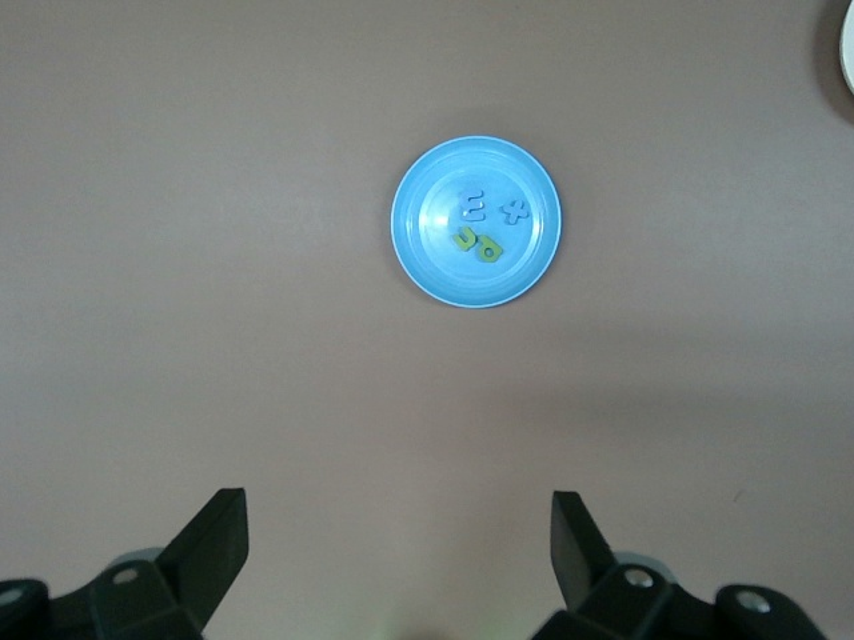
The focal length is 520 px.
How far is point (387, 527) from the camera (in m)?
0.690
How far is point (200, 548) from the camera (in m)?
0.121
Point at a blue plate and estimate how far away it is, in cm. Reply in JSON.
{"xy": [475, 210], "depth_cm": 62.3}
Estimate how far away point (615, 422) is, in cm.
64.8
